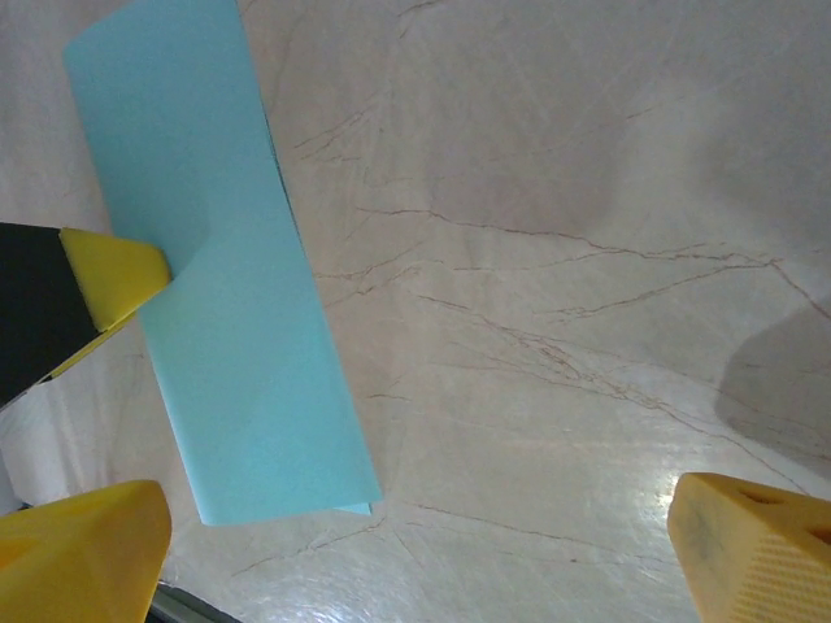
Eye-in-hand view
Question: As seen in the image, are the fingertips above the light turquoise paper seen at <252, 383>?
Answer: no

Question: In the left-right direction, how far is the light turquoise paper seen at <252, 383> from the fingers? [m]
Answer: left 0.067m

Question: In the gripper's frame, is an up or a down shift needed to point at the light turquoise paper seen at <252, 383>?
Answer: down

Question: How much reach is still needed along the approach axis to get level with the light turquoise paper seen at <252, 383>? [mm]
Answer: about 107mm

